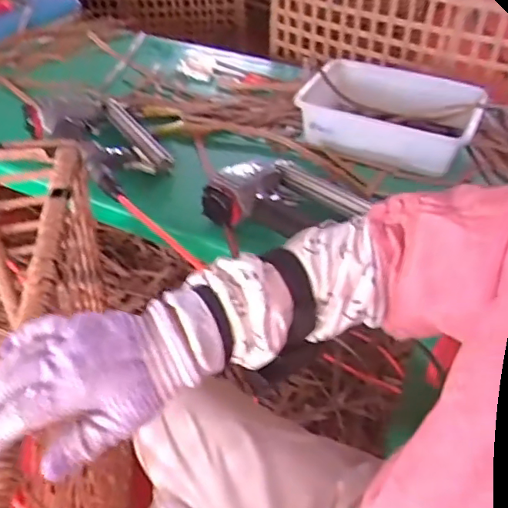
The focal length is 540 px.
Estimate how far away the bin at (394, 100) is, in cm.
86.8
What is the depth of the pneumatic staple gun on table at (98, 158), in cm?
84.3
